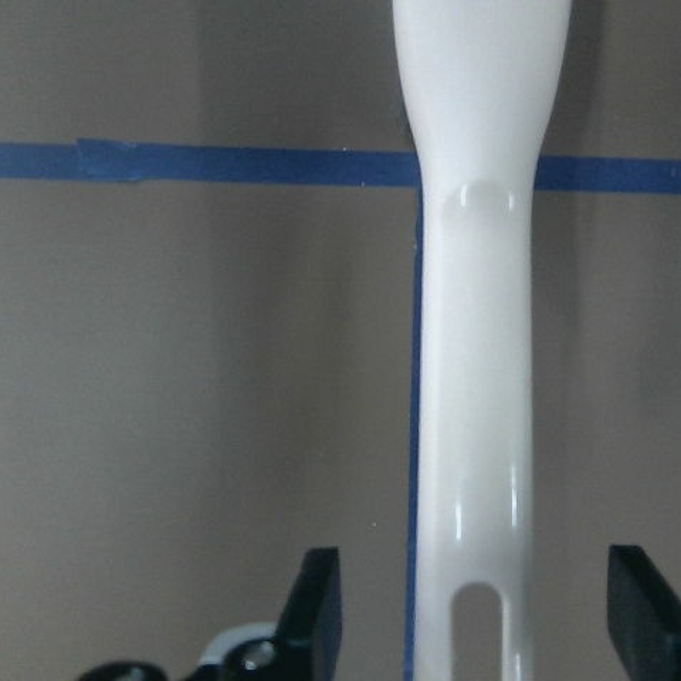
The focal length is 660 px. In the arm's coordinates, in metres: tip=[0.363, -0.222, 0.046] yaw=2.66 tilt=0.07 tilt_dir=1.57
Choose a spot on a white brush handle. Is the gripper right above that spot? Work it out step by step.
White brush handle: at (480, 60)
Where the gripper would land: (473, 577)
Offset right in the image ≈ 0.002 m
Offset up in the image ≈ 0.122 m
Image right, in the arm's axes = (cos(yaw), sin(yaw)) = (cos(2.66), sin(2.66)) = (-0.886, 0.463)
Image up, in the arm's axes = (-sin(yaw), cos(yaw)) = (-0.463, -0.886)
Move = offset right × image right + offset up × image up = 0.002 × (-0.886, 0.463) + 0.122 × (-0.463, -0.886) = (-0.058, -0.107) m
Goal = tip + move = (0.363, -0.222) + (-0.058, -0.107) = (0.305, -0.329) m
Length of the move = √((-0.058)² + (-0.107)²) = 0.122 m
Lined up (within 0.02 m)? 0.122 ≥ 0.02, so no
